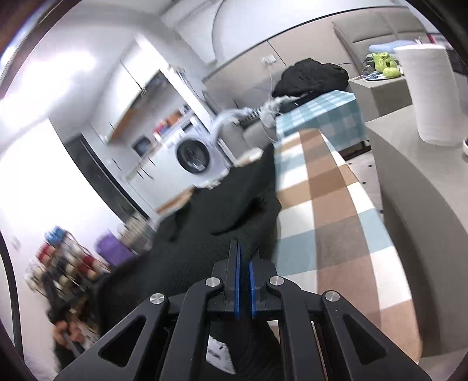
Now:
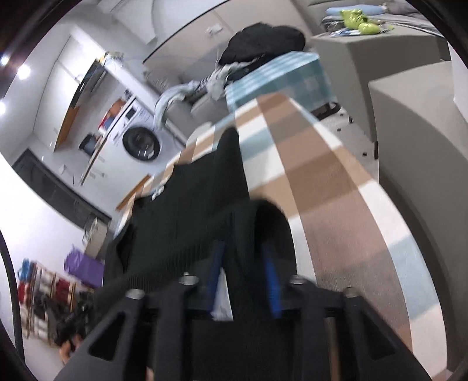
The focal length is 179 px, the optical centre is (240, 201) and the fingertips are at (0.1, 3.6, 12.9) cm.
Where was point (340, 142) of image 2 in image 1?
[347, 166]
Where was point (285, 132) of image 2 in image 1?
[313, 156]
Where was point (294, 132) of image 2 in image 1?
[319, 157]
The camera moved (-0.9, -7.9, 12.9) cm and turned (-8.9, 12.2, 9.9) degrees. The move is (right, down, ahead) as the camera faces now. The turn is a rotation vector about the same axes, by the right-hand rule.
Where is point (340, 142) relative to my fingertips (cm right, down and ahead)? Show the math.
Match in image 1: (347, 166)
Lens distortion: too large to triangulate
Depth by eye ≈ 19.0 cm
Right of the camera ≈ 12.5 cm
Down from the camera ≈ -7.4 cm
From the fingertips = (right, down, depth) - fingertips = (12.5, -7.4, 19.0) - (0.1, 3.6, 12.9) = (12.4, -11.0, 6.1) cm
If I closed now, would that point be between the fingertips? no
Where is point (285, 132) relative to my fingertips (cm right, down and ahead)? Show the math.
Match in image 1: (313, 156)
Lens distortion: too large to triangulate
Depth by eye ≈ 26.4 cm
Right of the camera ≈ 7.0 cm
Down from the camera ≈ -11.1 cm
From the fingertips = (right, down, depth) - fingertips = (7.0, -11.1, 26.4) - (0.1, 3.6, 12.9) = (6.9, -14.7, 13.5) cm
If I closed now, would that point be between the fingertips? no
